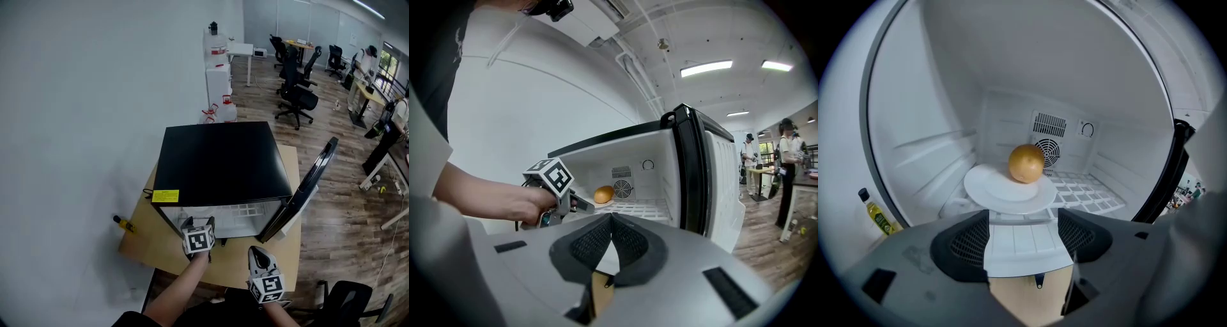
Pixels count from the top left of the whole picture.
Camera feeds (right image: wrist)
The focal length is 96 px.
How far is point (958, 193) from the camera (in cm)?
11.9
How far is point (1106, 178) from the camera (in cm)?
22.2
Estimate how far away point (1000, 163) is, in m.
0.224
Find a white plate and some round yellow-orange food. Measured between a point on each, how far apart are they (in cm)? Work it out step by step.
White plate: pixel (1009, 191), depth ≈ 14.9 cm
Round yellow-orange food: pixel (1025, 164), depth ≈ 15.5 cm
Gap in the image plane ≈ 5.0 cm
Depth gap = 15.5 − 14.9 = 0.6 cm
Distance = √(gap in the image plane² + depth gap²) = √(5.0² + 0.6²) = 5.0 cm
